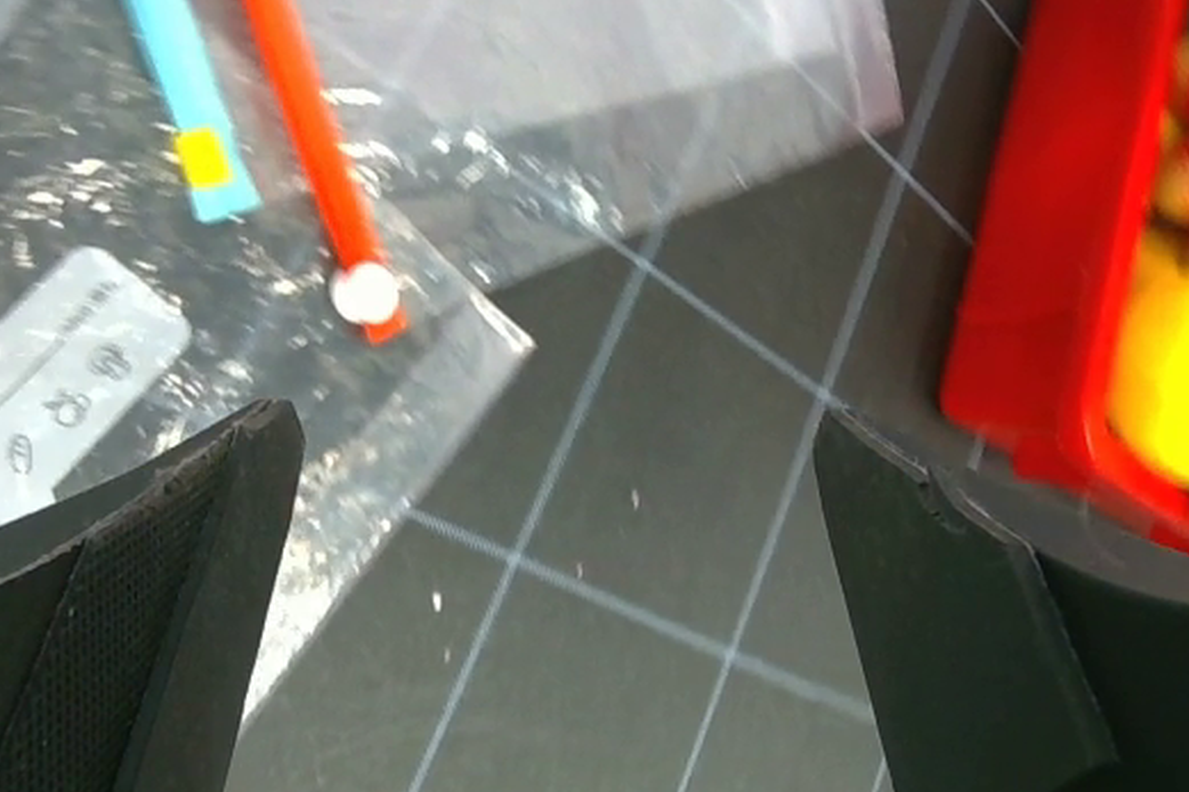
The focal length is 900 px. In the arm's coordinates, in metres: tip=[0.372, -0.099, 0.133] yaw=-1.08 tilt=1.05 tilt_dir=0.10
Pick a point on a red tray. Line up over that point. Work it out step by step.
Red tray: pixel (1028, 366)
Spot straight below the gripper: (323, 410)
Offset right in the picture ≈ 0.272 m
Offset up in the picture ≈ 0.013 m
Picture right, in the arm's axes = (cos(yaw), sin(yaw)) = (cos(-1.08), sin(-1.08)) = (0.471, -0.882)
Picture up, in the arm's axes = (-sin(yaw), cos(yaw)) = (0.882, 0.471)
Move = offset right * picture right + offset up * picture up = 0.272 * (0.471, -0.882) + 0.013 * (0.882, 0.471) = (0.140, -0.234) m
Goal = tip + move = (0.372, -0.099) + (0.140, -0.234) = (0.512, -0.333) m
Distance to move = sqrt(0.140^2 + (-0.234)^2) = 0.273 m
Lined up before moving (within 0.02 m)? 0.273 >= 0.02, so no
